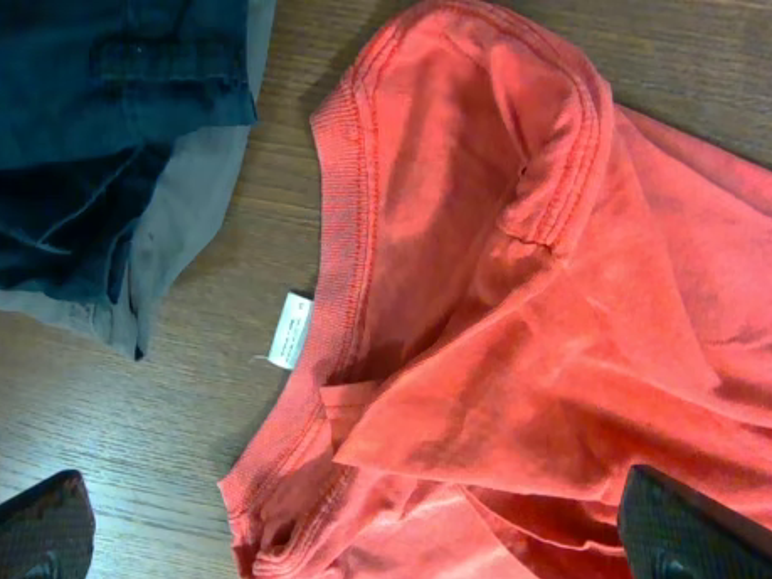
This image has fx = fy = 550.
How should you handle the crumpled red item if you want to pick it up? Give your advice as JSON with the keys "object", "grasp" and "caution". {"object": "crumpled red item", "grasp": "pinch a raised fold of the fabric between your fingers and lift slowly", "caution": "avoid pulling on the small tag, and expect the cloth to droop and change shape"}
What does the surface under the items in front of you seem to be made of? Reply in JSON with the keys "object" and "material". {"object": "surface under the items", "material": "wood or a wood-look finish"}
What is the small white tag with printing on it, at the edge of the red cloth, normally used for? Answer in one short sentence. It normally gives information about the item it is attached to, such as care instructions or size.
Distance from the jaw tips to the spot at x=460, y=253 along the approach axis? ~5 inches.
